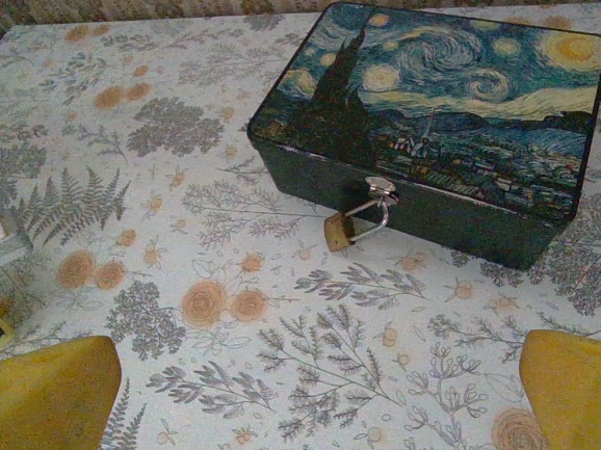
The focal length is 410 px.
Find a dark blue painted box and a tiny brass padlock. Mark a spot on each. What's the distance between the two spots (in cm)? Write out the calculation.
Dark blue painted box: pixel (447, 86), depth ≈ 31.4 cm
Tiny brass padlock: pixel (338, 232), depth ≈ 33.9 cm
Difference across the image ≈ 14.2 cm
Depth difference = 33.9 - 31.4 = 2.5 cm
Total distance = sqrt(difference across the image^2 + depth difference^2) = sqrt(14.2^2 + 2.5^2) = 14.4 cm
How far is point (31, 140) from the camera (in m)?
0.510
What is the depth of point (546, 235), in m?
0.259
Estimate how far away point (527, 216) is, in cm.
25.1
